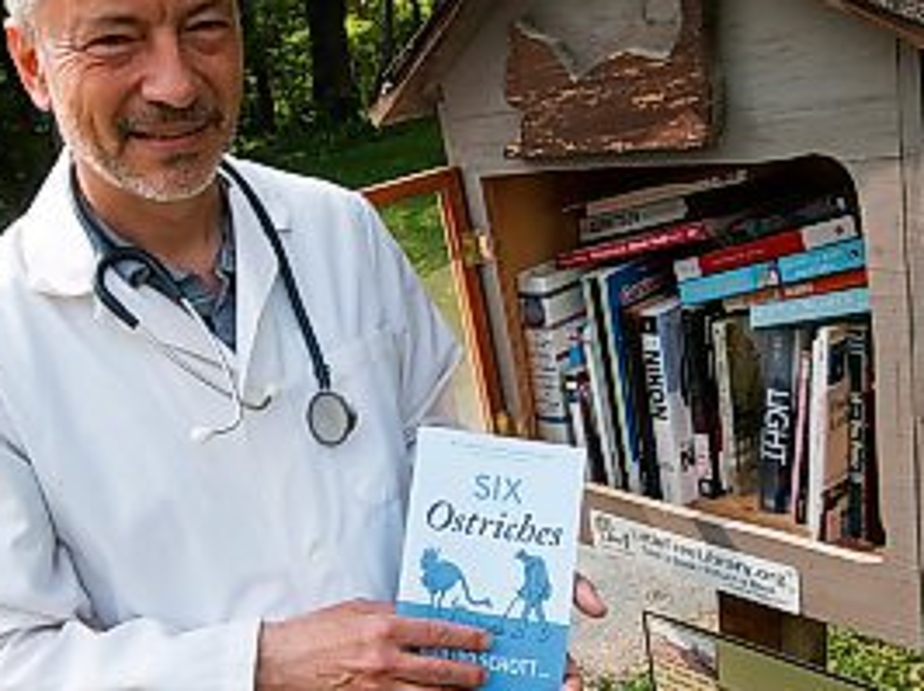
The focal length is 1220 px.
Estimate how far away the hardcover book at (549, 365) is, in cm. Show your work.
Edge pixels: (551, 264), (551, 440)
Physical size: about 26.5 cm
Size in the image = 440 - 264 = 176 px
Distance from the camera = focal length * physical size / size in the image = 1220 * 26.5 / 176 = 183.7 cm
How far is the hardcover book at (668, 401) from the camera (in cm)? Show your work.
Edge pixels: (659, 300), (679, 505)
Physical size: about 30.2 cm
Size in the image = sqrt((679 - 659)^2 + (505 - 300)^2) = 206 px
Distance from the camera = focal length * physical size / size in the image = 1220 * 30.2 / 206 = 178.9 cm
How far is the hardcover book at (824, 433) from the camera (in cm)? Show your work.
Edge pixels: (832, 324), (824, 541)
Physical size: about 27.8 cm
Size in the image = sqrt((832 - 824)^2 + (541 - 324)^2) = 217 px
Distance from the camera = focal length * physical size / size in the image = 1220 * 27.8 / 217 = 156.3 cm
